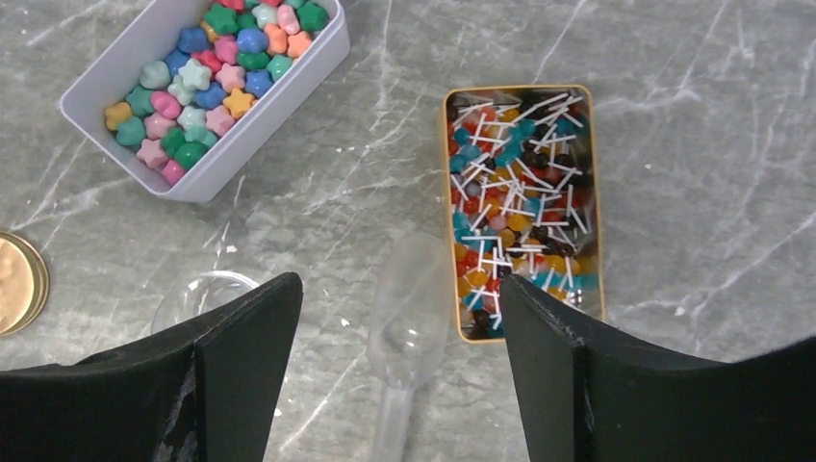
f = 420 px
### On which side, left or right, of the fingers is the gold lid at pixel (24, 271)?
Left

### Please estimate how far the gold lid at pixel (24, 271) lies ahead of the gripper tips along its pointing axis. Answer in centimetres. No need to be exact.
~10 centimetres

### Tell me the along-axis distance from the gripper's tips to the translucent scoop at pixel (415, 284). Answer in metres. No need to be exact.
~0.11 metres

